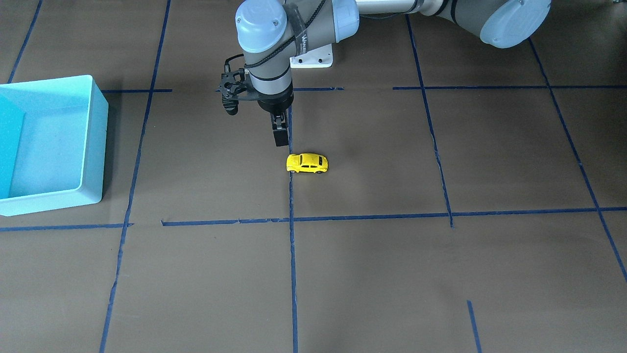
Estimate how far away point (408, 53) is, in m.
1.067
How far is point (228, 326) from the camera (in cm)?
72.8
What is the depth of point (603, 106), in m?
1.018
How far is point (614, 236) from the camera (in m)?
0.850
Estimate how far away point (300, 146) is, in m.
0.919
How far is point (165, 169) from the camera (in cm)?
87.8
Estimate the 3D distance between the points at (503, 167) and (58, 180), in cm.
115.5
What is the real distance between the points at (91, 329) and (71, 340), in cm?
4.1
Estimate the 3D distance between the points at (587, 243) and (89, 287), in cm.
118.8
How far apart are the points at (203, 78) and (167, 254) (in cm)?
52.4
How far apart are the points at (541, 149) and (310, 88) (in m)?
0.678
